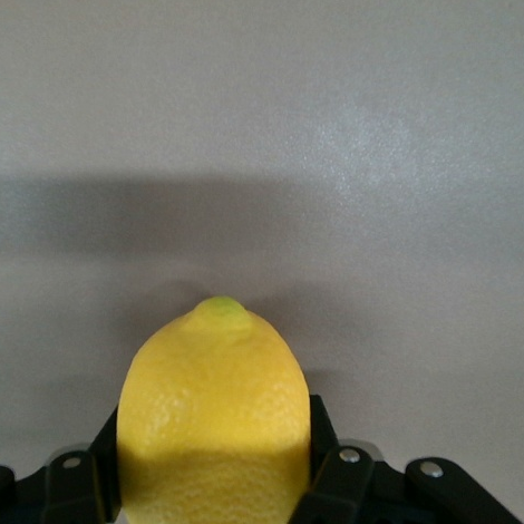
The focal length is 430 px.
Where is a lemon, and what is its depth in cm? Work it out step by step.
Location: (215, 415)
Edges: (118, 410), (309, 410)
Size in pixels = 309 - 118 = 191 px
Actual size ≈ 5.7 cm
Depth = focal length * actual size / size in pixels = 430 * 5.7 / 191 = 12.8 cm
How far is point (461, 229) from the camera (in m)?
0.168
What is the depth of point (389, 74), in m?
0.159
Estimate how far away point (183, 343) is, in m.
0.131
